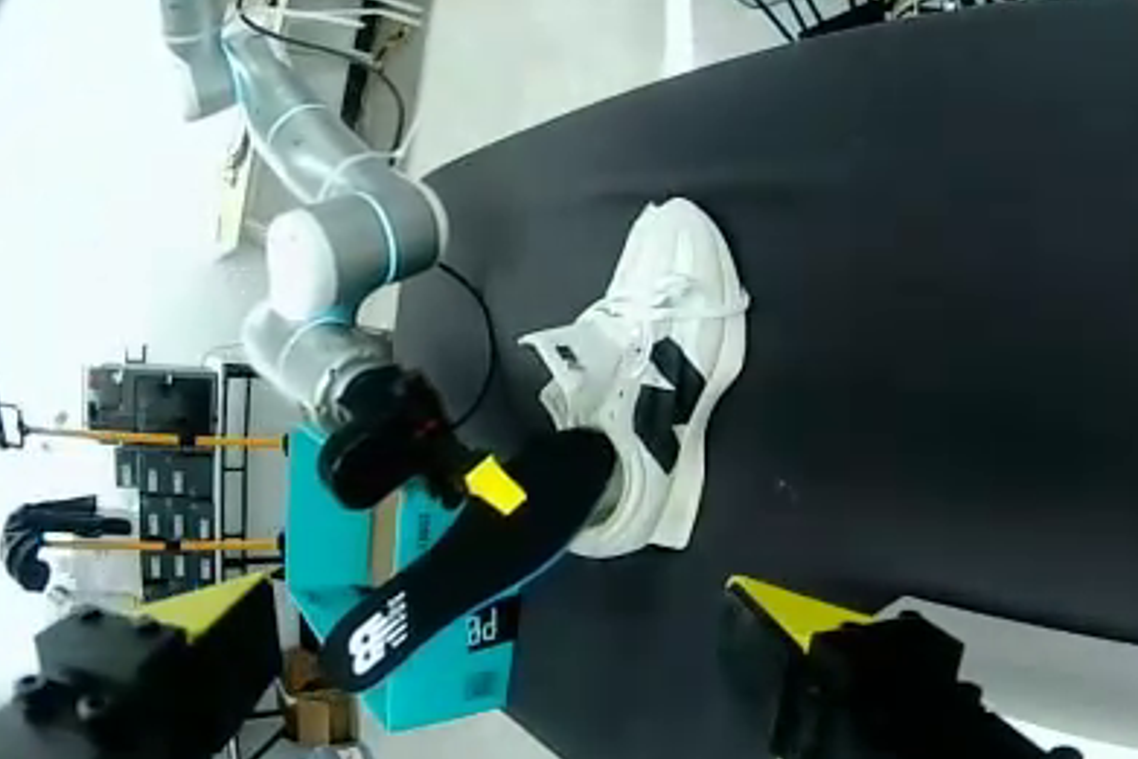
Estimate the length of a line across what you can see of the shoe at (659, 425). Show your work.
True size ≈ 23.6 cm
Opposite edges: (620, 258), (687, 541)
Size in pixels = √((687 − 620)² + (541 − 258)²) = 291 px
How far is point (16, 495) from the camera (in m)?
2.549
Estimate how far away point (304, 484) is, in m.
0.908
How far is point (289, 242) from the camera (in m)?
0.565
